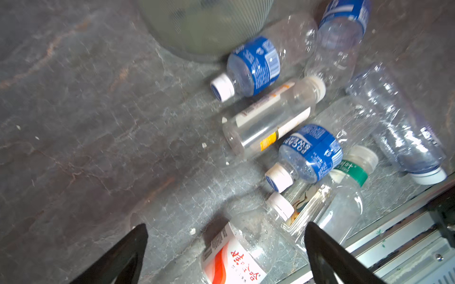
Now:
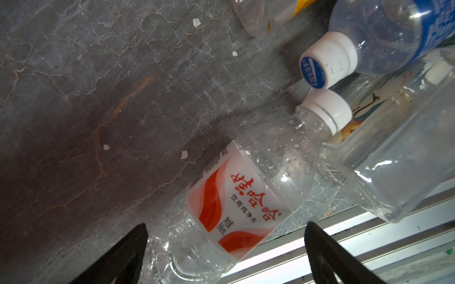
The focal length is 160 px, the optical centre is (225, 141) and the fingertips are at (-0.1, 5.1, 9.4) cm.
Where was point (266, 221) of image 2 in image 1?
[252, 280]
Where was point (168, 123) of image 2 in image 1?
[183, 209]
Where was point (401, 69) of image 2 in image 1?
[315, 182]
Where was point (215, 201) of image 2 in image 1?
[222, 270]
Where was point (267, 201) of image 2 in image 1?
[252, 268]
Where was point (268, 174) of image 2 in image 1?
[252, 250]
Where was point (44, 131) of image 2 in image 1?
[86, 218]
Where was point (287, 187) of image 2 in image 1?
[262, 257]
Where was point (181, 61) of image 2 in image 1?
[194, 168]
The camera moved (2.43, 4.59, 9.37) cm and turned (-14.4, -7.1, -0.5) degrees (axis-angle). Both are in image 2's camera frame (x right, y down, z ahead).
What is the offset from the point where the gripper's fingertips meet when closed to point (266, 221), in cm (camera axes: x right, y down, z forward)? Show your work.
Same point in image 1: (252, 280)
Lens distortion: small
Without the rotation = (252, 280) rotated by (14.4, 7.1, 0.5) degrees = (266, 224)
Disparity in y = 224 − 221 = 3 px, too small to triangulate
Depth by eye ≈ 9.8 cm
Right of the camera ≈ 2.5 cm
Down from the camera ≈ 4.6 cm
From the fingertips = (right, down, depth) − fingertips = (2.5, 4.6, 9.8) − (-0.1, 5.1, 9.4) = (2.6, -0.5, 0.4) cm
Between the fingers? maybe
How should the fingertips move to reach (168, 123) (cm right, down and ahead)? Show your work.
Same point in image 1: (183, 209)
Lens distortion: small, but non-square pixels can throw off triangulation
Depth by eye ≈ 15.7 cm
Right of the camera ≈ -5.6 cm
Down from the camera ≈ -1.6 cm
From the fingertips = (right, down, depth) − fingertips = (-5.6, -1.6, 15.7) − (-0.1, 5.1, 9.4) = (-5.5, -6.7, 6.3) cm
Between the fingers? no
